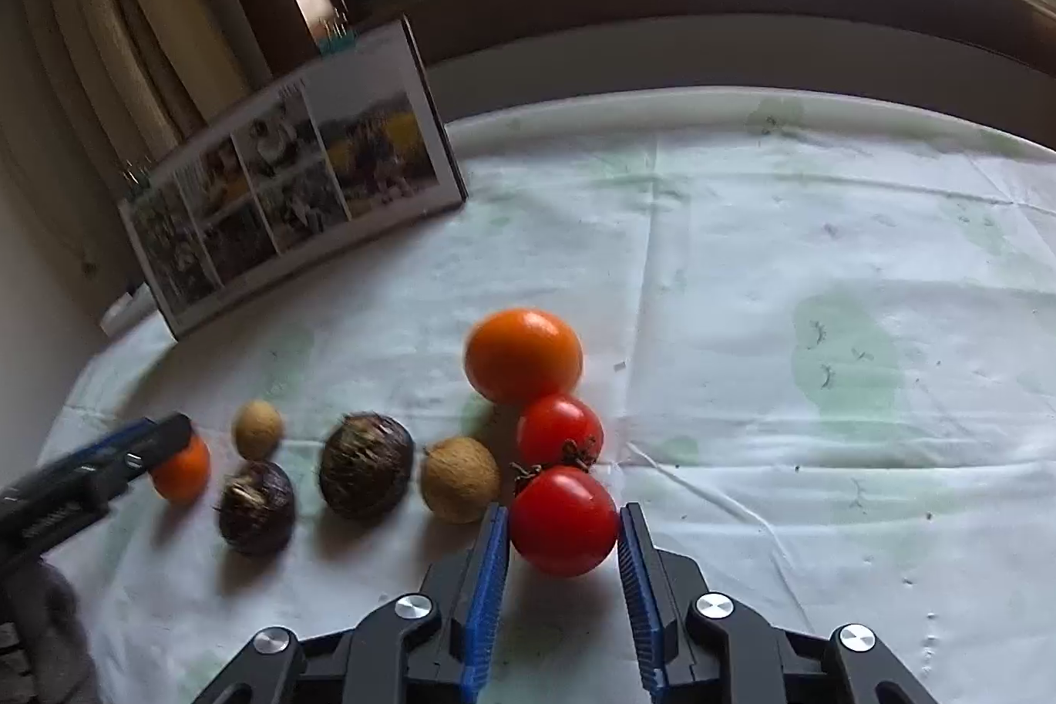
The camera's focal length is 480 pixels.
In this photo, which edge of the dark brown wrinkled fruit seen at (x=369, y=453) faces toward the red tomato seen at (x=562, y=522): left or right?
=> right
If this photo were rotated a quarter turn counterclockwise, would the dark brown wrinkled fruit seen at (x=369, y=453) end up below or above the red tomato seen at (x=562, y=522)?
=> below
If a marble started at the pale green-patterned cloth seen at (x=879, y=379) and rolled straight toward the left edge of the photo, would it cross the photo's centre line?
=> yes
